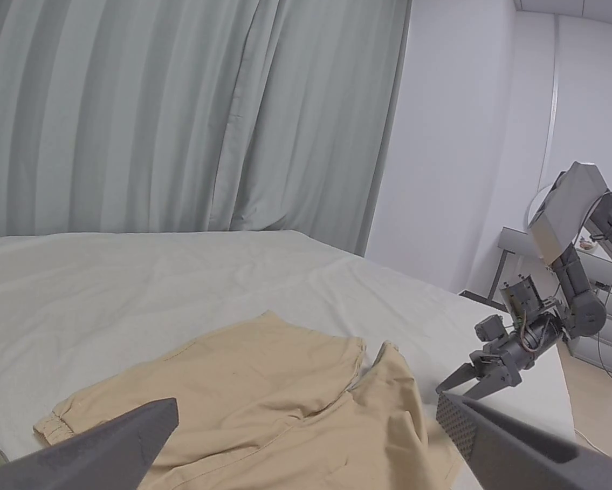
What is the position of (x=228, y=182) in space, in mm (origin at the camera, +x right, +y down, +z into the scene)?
(-372, -304, 1319)

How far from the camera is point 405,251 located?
7.214 ft

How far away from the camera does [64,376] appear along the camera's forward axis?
27.9 cm

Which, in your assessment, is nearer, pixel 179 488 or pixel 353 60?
pixel 179 488

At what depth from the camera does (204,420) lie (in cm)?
27.2

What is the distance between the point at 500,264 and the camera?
6.797 feet

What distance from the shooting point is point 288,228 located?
1.760m

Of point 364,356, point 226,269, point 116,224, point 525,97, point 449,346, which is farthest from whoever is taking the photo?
point 525,97

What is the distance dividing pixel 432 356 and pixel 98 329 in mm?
654

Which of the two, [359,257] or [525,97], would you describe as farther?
[525,97]

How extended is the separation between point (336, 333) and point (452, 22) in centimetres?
255.7

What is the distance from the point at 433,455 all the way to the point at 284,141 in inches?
58.57

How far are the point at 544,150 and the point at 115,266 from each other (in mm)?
2963

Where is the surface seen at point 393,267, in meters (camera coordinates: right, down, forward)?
(0.719, 0.179, 2.247)

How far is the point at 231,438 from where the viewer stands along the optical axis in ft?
0.817

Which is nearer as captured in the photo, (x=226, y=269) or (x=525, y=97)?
(x=226, y=269)

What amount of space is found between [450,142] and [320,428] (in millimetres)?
2193

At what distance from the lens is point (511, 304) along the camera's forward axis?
361mm

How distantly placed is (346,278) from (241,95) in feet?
3.136

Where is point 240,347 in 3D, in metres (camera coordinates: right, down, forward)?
(-0.108, 0.167, 0.433)

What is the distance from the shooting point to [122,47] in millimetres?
796

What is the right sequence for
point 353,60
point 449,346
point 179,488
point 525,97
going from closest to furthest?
point 179,488 → point 449,346 → point 353,60 → point 525,97

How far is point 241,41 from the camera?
1125mm
